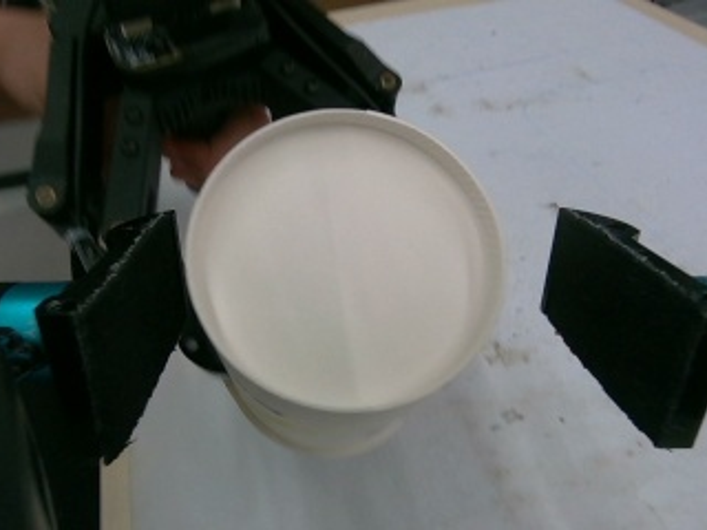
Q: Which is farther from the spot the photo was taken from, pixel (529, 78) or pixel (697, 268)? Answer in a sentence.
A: The farther one is pixel (529, 78).
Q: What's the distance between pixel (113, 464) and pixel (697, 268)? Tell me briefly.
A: Roughly 0.306 m in a straight line.
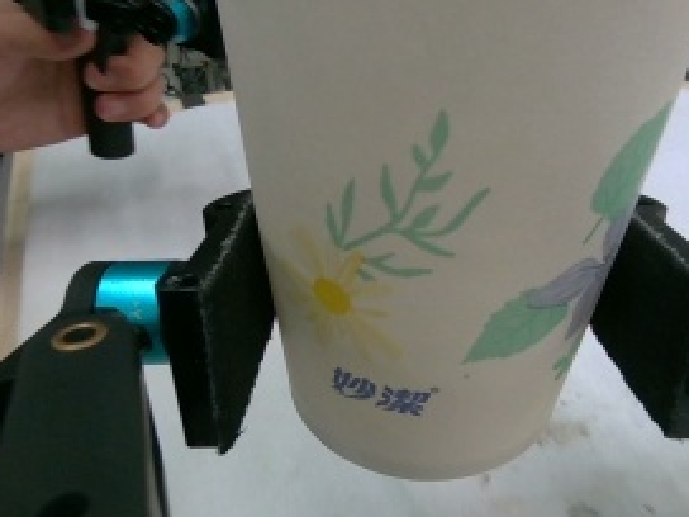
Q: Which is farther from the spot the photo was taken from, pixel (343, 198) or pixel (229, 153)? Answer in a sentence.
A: The farther one is pixel (229, 153).
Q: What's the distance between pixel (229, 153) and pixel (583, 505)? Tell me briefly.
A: Roughly 0.311 m in a straight line.
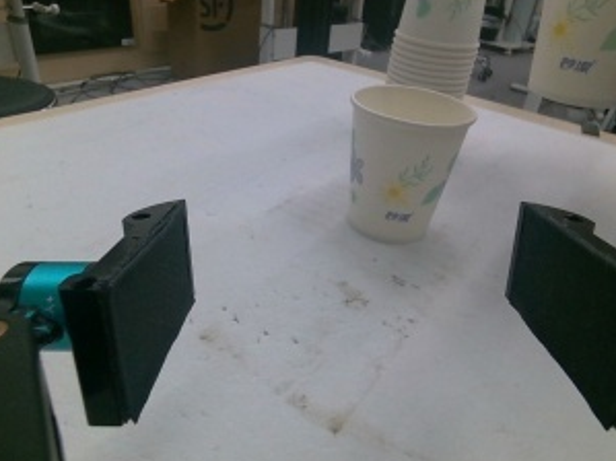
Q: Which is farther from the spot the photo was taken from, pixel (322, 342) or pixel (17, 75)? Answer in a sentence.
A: The farther one is pixel (17, 75).
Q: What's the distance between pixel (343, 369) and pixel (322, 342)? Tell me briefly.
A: Roughly 0.017 m in a straight line.
